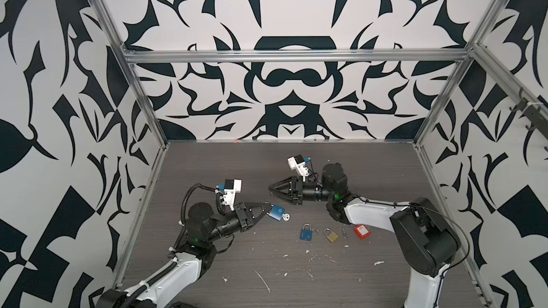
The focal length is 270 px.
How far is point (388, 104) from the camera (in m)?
1.150
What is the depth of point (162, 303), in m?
0.497
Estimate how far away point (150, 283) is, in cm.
49.3
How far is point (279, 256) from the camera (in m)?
0.907
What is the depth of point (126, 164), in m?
1.006
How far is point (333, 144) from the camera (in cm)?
126.0
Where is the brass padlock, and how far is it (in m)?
(332, 236), 0.947 m
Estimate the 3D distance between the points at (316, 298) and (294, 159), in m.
0.429
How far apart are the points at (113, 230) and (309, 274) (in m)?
0.678
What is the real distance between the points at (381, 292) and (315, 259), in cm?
22.1
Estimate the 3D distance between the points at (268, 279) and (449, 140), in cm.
87.9
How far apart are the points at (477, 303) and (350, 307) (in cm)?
39.3
